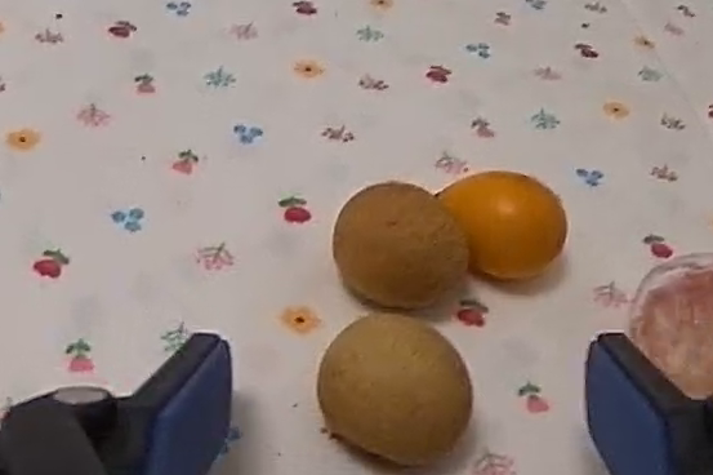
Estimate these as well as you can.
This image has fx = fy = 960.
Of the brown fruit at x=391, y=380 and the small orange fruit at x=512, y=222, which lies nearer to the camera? The brown fruit.
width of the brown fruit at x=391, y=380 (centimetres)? Roughly 2.8 cm.
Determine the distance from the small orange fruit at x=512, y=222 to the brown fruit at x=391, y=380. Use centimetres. Roughly 5.5 cm.
